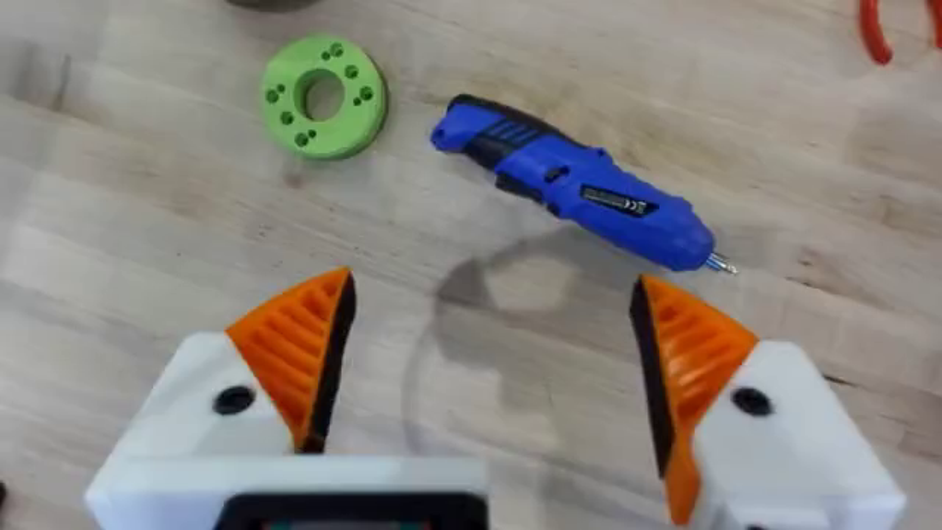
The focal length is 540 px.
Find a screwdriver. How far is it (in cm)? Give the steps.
Position in the image: (582, 183)
Edges: (443, 115), (714, 249)
Span in pixels = √((714 − 443)² + (249 − 115)²) = 302 px
Real span ≈ 20.0 cm
Distance = focal length × real span ÷ span in pixels = 540 × 20.0 ÷ 302 = 35.8 cm
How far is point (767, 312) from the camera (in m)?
0.385
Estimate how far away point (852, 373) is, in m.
0.381
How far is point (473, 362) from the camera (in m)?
0.398
